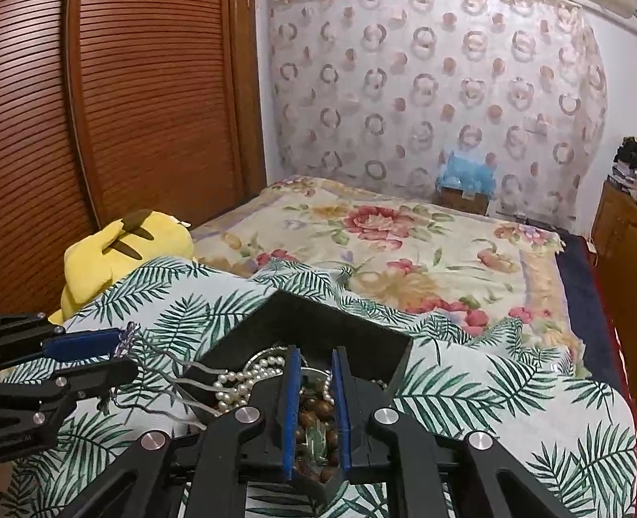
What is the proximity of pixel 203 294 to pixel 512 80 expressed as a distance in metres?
1.99

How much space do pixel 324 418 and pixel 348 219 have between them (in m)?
1.04

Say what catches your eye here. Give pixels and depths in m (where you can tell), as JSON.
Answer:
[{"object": "floral bed", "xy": [392, 244], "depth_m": 1.012}, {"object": "white pearl strand", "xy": [239, 383]}, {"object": "wooden wardrobe", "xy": [70, 120]}]

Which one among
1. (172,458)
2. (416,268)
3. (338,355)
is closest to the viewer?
(172,458)

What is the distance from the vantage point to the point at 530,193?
1.58 m

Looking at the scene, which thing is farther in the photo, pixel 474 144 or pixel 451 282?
pixel 474 144

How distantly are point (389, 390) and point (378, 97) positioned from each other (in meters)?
1.99

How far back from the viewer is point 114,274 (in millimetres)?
574

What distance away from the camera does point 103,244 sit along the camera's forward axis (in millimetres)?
591

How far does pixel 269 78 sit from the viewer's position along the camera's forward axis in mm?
1993

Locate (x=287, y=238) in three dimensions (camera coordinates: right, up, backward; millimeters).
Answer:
(-107, 69, -1049)

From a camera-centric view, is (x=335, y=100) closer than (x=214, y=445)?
No

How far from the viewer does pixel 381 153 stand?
1960 mm

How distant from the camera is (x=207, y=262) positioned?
84.8 centimetres

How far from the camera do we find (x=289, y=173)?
2348 millimetres

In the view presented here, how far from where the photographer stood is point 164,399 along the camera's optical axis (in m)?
0.23

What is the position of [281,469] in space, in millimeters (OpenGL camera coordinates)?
(-9, -52, -63)

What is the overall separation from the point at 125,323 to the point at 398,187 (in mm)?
1968
